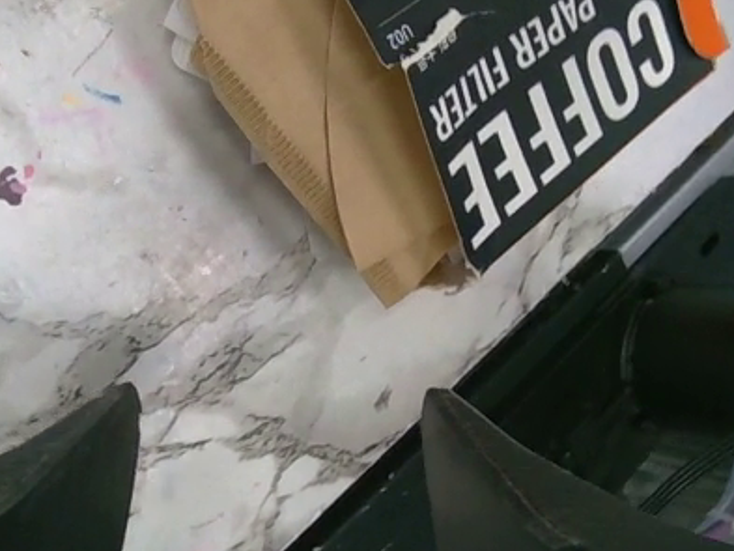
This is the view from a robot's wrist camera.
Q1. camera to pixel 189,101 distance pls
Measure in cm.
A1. 21.3 cm from the camera.

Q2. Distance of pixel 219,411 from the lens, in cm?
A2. That's 22.1 cm.

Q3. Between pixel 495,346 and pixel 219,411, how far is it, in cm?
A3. They're about 11.5 cm apart.

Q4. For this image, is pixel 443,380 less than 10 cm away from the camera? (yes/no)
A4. No

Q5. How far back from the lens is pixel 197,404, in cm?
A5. Somewhere near 21.7 cm.

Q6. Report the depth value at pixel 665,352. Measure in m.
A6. Roughly 0.291 m from the viewpoint.

